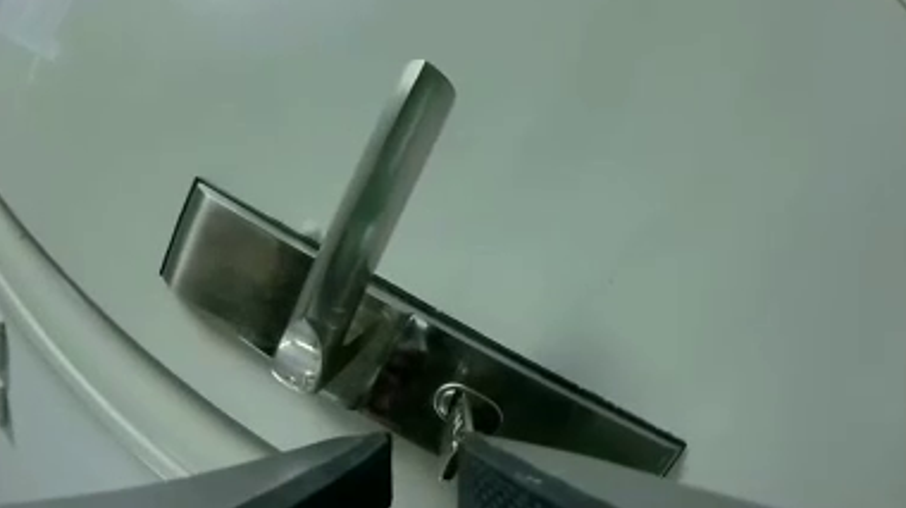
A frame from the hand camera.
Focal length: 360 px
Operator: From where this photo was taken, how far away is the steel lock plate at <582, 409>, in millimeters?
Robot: Maybe 168 millimeters.
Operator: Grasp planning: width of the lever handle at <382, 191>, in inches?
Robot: Around 0.8 inches across.
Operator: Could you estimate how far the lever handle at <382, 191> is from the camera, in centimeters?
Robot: I'd estimate 11.7 centimeters.
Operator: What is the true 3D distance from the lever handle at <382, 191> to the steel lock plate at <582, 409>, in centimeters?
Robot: Roughly 14.5 centimeters.
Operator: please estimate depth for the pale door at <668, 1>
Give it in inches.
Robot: Its depth is about 6.3 inches.
